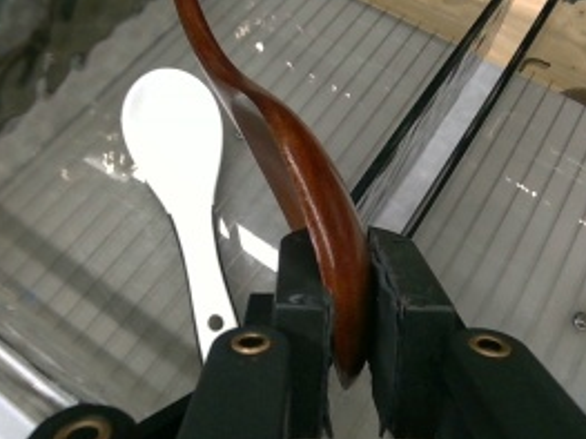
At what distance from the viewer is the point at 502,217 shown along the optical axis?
0.217 m

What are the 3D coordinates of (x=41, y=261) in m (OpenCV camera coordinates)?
(-0.107, 0.018, 0.205)

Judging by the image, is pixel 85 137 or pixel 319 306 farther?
pixel 85 137

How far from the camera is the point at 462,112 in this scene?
0.243 metres

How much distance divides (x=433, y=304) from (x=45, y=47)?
0.203 m

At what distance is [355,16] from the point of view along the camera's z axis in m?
0.272

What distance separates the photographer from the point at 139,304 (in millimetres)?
197

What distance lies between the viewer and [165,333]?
19.2 cm

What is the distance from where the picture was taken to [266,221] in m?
0.214

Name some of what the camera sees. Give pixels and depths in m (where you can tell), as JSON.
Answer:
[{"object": "brown wooden spoon", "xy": [297, 163]}, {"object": "white spoon", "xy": [183, 174], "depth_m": 0.209}]

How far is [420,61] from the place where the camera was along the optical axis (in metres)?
0.259

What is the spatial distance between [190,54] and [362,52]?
91 mm

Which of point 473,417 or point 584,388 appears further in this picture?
point 584,388

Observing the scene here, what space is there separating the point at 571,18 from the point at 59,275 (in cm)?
26.3

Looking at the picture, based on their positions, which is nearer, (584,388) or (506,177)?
(584,388)

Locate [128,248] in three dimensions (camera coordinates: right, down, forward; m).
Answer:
(-0.071, 0.013, 0.207)

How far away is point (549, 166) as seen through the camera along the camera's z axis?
0.229m
